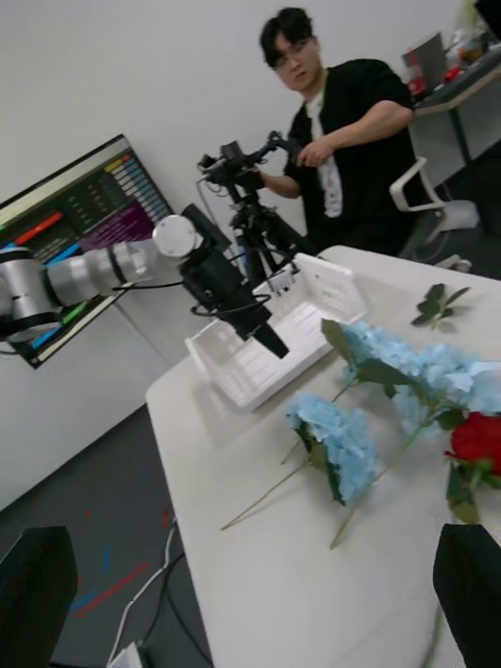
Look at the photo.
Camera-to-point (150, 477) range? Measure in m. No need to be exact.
2.1
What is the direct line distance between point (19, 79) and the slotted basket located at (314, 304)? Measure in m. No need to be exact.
1.9
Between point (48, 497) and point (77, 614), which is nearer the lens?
point (77, 614)
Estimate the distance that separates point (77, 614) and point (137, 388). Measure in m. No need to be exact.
1.3
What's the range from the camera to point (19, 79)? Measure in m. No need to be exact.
1.9
